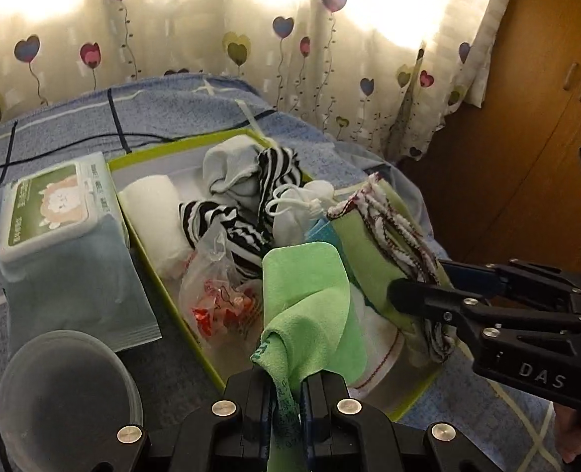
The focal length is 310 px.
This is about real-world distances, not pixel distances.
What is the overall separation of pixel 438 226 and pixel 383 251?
95.0 centimetres

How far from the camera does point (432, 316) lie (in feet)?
0.457

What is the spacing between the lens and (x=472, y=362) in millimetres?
201

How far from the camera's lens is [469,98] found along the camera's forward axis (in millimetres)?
735

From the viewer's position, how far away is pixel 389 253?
0.157 meters

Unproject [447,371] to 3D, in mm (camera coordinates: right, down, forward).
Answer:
(121, 99, 193)

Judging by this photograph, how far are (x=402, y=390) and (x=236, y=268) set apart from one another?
0.130 m

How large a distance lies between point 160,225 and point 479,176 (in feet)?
3.008

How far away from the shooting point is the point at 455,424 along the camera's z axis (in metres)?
0.162

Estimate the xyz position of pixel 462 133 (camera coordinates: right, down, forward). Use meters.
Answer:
(0.529, -0.331, 0.800)

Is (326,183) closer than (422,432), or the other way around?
(422,432)

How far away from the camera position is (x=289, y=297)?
0.437ft

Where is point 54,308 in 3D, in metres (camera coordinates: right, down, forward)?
(-0.118, 0.033, 0.117)

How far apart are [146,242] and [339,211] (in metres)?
0.129

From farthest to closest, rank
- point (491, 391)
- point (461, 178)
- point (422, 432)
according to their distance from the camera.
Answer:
1. point (461, 178)
2. point (491, 391)
3. point (422, 432)

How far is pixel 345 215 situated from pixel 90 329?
147mm

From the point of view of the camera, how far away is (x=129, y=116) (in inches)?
14.08

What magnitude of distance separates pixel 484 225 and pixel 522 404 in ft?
2.607

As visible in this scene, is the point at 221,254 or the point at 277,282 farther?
the point at 221,254

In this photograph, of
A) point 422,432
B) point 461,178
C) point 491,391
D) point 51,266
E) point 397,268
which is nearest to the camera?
point 422,432

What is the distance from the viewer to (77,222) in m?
0.133

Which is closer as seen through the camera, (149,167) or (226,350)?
(226,350)

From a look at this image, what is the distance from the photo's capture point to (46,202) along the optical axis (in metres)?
0.138
